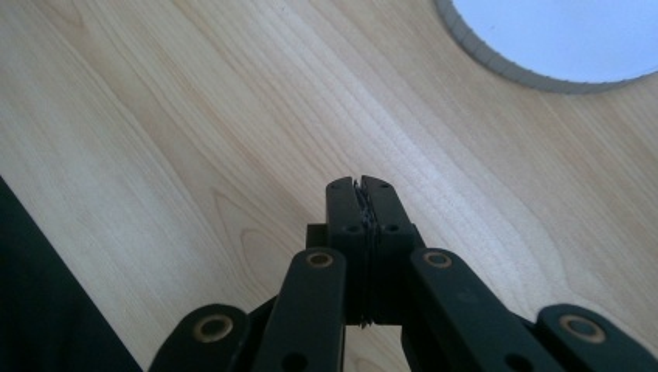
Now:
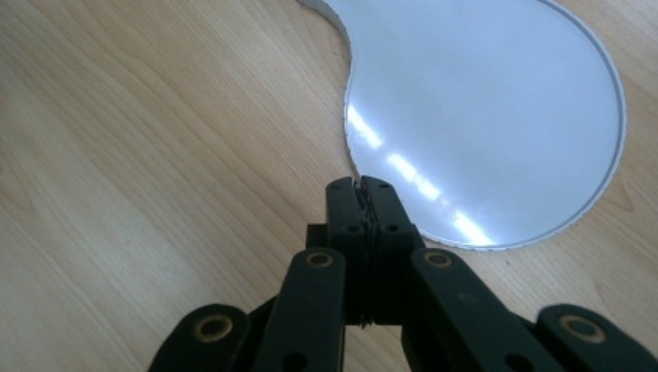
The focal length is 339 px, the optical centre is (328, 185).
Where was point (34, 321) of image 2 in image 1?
[77, 140]
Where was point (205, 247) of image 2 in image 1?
[268, 72]
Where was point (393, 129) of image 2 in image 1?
out of view
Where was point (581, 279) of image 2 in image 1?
out of view
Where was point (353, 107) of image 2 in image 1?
out of view
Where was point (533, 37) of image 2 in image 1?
out of view
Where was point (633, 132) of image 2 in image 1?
out of view
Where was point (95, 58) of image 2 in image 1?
out of view
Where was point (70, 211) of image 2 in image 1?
[122, 28]
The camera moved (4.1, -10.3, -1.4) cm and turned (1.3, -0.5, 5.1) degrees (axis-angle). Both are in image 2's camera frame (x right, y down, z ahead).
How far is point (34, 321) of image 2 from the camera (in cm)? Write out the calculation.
In image 1: (77, 140)
Lens distortion: small
With the camera's turn undone = (77, 140) rotated by (-1.3, 0.5, -5.1) degrees = (79, 170)
Parallax in y = 170 - 321 = -151 px
Pixels from centre = 170 - 185 = -15 px
Depth = (focal length * move down - pixels from centre * move ahead) / parallax = (339 * (-10.3) - (-15) * (-1.4)) / (-151) = (-3491.7 - 21) / (-151) = -3512.7 / (-151) = 23.3 cm
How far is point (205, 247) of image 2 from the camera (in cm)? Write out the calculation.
In image 1: (268, 72)
Lens distortion: small
With the camera's turn undone = (268, 72) rotated by (-1.3, 0.5, -5.1) degrees = (262, 86)
Parallax in y = 86 - 247 = -161 px
Pixels from centre = 86 - 185 = -99 px
Depth = (focal length * move down - pixels from centre * move ahead) / parallax = (339 * (-10.3) - (-99) * (-1.4)) / (-161) = (-3491.7 - 138.6) / (-161) = -3630.3 / (-161) = 22.5 cm
